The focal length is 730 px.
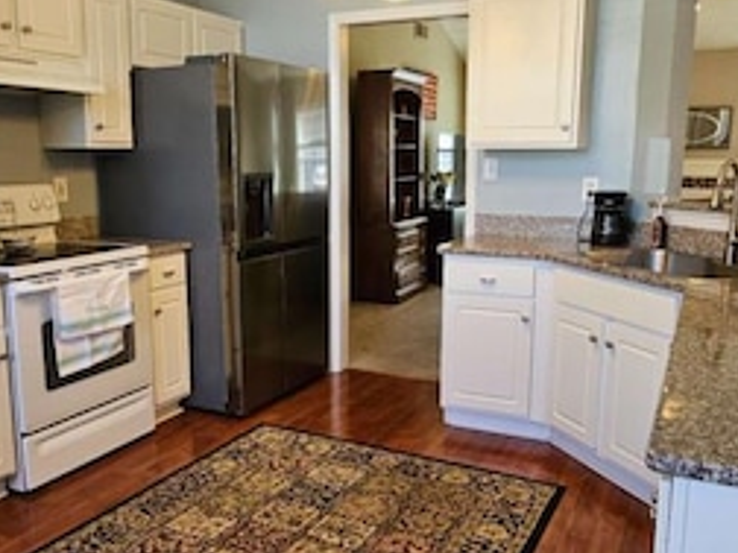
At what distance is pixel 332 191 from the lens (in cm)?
425

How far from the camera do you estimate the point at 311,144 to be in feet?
13.3

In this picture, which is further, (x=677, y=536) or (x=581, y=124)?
(x=581, y=124)

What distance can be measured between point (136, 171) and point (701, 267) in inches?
106

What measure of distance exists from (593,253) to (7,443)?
2.55 m

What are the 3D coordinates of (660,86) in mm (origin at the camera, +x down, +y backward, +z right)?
(-886, -3478, 1356)

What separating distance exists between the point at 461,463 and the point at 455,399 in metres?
0.46

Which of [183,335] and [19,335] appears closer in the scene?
[19,335]

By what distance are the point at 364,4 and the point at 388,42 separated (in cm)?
239

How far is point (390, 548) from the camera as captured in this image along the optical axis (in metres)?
2.43

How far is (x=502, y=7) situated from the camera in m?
3.51

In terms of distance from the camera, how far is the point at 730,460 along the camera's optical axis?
1.08 meters

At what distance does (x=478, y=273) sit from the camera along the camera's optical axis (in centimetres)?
342

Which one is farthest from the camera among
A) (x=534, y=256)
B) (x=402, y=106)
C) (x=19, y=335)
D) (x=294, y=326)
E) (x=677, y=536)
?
(x=402, y=106)

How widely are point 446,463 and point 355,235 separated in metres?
3.54

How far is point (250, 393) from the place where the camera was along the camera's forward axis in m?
3.75

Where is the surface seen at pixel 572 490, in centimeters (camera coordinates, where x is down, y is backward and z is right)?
(86, -293, 81)

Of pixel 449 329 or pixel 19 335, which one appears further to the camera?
pixel 449 329

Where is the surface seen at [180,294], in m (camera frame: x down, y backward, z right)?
(0.09, -3.62, -0.95)

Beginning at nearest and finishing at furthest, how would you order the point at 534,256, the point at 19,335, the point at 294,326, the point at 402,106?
1. the point at 19,335
2. the point at 534,256
3. the point at 294,326
4. the point at 402,106

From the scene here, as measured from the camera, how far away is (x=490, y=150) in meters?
3.89

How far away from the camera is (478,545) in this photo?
8.11ft

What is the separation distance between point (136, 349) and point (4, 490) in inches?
31.9
